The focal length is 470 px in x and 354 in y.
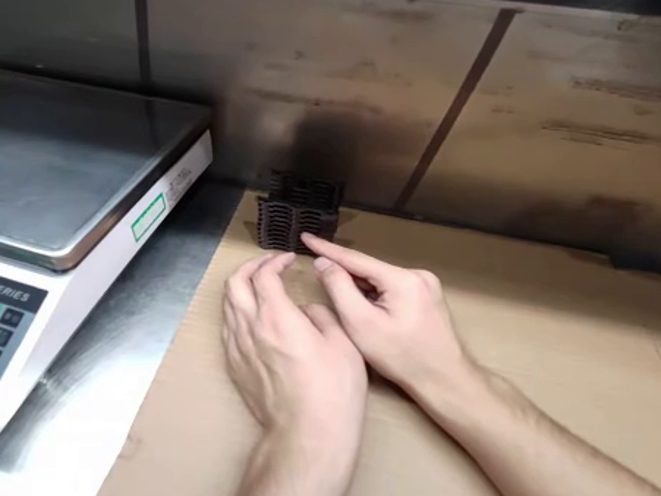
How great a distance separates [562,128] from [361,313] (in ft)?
0.78

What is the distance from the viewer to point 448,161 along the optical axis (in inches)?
16.72

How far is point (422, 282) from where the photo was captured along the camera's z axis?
33.8cm

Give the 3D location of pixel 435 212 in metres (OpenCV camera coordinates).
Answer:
(0.100, -0.049, 0.489)

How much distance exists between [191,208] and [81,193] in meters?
0.18

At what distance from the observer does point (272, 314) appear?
31.7cm

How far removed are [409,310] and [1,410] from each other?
0.24 meters

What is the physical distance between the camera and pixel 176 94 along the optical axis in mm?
376

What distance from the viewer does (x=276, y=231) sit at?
401 millimetres

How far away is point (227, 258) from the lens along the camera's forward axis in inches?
16.09

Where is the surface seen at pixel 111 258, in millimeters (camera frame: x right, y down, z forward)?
(-145, 12, 304)

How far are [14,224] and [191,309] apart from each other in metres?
0.17

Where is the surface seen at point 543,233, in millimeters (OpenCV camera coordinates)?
(194, -24, 491)

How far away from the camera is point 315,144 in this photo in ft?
1.42

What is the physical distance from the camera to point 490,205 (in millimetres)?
467

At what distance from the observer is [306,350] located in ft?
1.01
